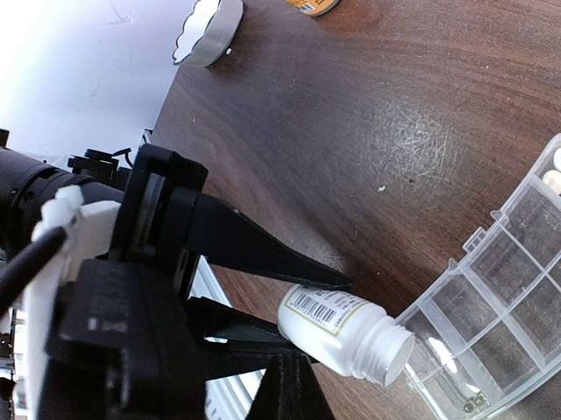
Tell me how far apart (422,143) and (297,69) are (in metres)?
0.140

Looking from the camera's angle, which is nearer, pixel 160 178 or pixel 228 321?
pixel 160 178

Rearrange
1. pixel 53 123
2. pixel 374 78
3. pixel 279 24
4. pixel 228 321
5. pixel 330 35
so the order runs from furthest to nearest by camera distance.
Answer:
pixel 53 123 → pixel 279 24 → pixel 330 35 → pixel 374 78 → pixel 228 321

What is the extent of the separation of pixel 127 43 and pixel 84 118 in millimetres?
182

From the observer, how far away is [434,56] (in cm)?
14.6

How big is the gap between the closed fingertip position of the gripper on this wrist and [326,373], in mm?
95

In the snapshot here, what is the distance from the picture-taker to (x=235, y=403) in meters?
0.226

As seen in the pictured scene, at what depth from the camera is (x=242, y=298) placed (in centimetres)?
24.4

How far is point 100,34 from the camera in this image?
0.440 m

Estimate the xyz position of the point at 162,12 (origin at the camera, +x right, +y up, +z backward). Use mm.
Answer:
(-245, 392, -473)

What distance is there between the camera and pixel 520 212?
104mm

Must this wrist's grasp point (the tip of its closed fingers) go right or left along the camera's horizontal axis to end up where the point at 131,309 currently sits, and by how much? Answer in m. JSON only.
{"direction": "left", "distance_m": 0.027}

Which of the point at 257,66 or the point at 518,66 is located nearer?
the point at 518,66

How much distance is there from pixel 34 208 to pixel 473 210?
0.204 m

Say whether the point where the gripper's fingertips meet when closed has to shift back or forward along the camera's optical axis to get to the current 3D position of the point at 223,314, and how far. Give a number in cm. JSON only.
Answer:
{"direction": "forward", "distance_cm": 5.8}

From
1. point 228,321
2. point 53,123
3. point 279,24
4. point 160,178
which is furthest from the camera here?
point 53,123

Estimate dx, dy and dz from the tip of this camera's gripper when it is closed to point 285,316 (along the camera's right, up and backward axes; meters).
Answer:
(-0.001, 0.007, -0.031)

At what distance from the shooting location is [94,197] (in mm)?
111

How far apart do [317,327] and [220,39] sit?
0.362m

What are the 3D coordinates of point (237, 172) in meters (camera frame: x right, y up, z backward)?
(-0.046, 0.034, -0.281)

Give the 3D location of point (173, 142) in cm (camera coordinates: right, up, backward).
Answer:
(-17.7, 10.4, -44.1)

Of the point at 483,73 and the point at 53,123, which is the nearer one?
the point at 483,73

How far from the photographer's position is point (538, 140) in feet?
0.329

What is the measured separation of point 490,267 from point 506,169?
46mm

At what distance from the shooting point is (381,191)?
16.4 cm

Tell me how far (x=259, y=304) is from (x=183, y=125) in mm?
305

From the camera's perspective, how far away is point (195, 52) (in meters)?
0.337
